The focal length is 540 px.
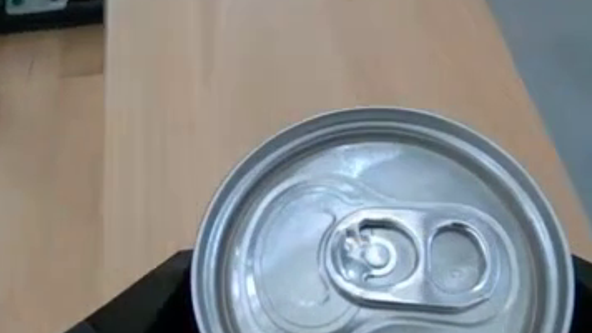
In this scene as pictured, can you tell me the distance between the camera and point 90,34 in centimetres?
49.4

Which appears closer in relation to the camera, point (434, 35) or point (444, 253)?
point (444, 253)

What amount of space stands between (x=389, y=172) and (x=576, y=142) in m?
1.560

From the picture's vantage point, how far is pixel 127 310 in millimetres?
78

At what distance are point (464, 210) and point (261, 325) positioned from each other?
35 mm

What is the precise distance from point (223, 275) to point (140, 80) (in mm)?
198

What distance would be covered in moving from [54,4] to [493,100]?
15.46 inches

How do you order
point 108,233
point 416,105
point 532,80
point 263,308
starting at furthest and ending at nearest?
point 532,80 > point 416,105 > point 108,233 > point 263,308

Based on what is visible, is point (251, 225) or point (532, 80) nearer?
point (251, 225)

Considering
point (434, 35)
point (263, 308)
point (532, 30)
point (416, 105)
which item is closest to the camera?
point (263, 308)

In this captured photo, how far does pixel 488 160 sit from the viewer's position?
3.43 inches

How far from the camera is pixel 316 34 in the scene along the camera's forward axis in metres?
0.276

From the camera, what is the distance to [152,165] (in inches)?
9.25

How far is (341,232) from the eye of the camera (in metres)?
0.081

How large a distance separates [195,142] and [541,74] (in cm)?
159.1

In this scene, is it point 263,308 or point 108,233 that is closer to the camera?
point 263,308

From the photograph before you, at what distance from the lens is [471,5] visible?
0.289 m

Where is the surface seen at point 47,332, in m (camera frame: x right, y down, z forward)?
(-0.159, 0.106, 0.346)

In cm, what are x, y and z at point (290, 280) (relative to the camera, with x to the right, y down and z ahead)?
(-0.1, 1.7, 8.0)

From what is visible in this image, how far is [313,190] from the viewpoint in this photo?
87 millimetres

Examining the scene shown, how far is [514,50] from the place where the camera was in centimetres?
165.9

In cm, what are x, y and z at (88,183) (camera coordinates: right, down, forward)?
(-15.3, 1.3, 40.7)
